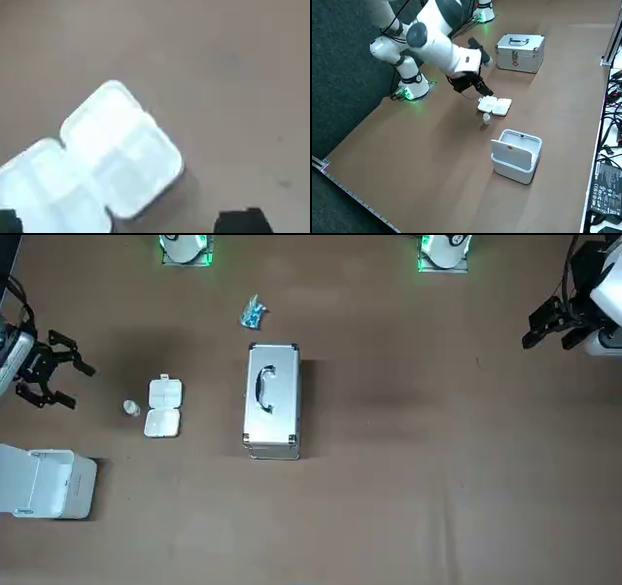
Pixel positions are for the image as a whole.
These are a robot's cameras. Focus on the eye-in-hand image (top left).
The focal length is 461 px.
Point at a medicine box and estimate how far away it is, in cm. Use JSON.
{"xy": [86, 178], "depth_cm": 39.9}
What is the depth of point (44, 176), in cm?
40.8
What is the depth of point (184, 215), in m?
0.38
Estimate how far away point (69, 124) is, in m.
0.42
